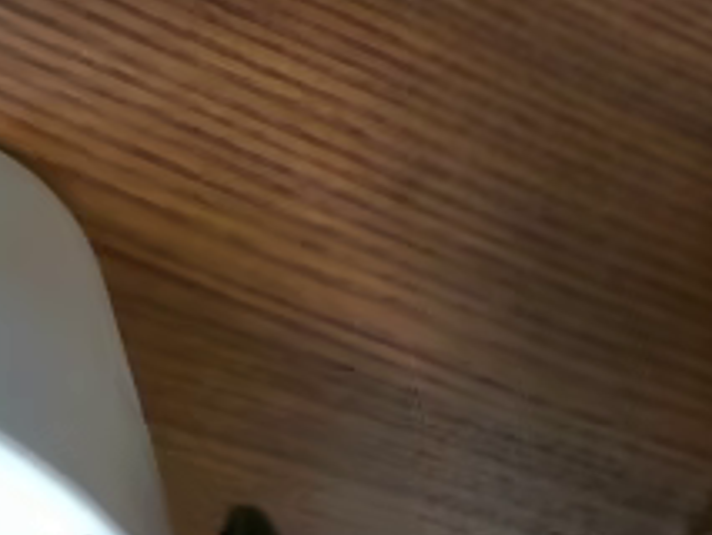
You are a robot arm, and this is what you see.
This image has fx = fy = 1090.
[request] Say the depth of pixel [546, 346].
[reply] Pixel [546, 346] sits about 0.172 m away.
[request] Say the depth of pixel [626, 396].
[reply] Pixel [626, 396] sits about 0.178 m away.
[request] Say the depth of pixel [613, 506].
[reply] Pixel [613, 506] sits about 0.186 m away.
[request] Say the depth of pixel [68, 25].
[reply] Pixel [68, 25] sits about 0.138 m away.
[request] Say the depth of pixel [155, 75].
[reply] Pixel [155, 75] sits about 0.143 m away.
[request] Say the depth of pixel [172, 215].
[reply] Pixel [172, 215] sits about 0.152 m away.
